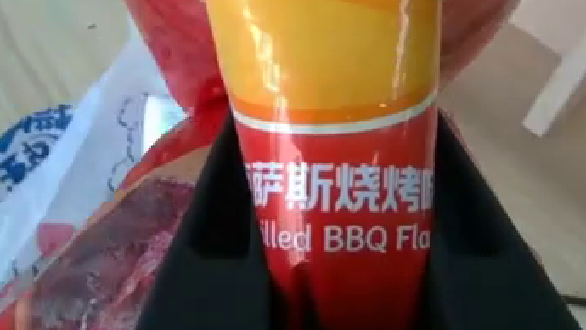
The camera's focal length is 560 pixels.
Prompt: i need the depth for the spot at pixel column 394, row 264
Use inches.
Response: 2.9 in

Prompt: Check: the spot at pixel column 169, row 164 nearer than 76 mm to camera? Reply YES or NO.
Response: NO

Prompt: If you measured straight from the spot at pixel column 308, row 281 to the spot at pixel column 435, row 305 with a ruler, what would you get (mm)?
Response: 17 mm

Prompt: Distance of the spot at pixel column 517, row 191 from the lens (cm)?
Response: 41.5 cm

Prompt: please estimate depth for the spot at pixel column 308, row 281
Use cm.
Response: 7.5 cm

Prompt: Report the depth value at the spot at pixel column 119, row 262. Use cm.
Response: 10.5 cm

